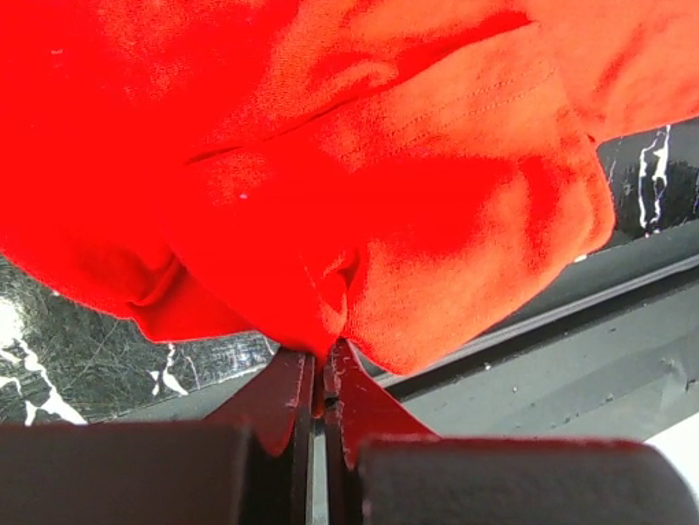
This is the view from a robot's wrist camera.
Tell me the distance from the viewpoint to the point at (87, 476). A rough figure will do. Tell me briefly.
The point at (87, 476) sits about 31 millimeters away.
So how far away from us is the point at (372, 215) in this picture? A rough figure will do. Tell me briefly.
About 165 millimeters.
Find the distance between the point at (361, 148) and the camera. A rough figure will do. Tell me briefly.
Its depth is about 170 millimeters.
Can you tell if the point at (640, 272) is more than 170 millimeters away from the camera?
yep
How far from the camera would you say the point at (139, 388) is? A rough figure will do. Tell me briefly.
I'd say 179 millimeters.
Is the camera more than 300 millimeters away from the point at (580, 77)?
nope
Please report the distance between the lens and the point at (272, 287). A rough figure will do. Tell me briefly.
It's roughly 133 millimeters from the lens.
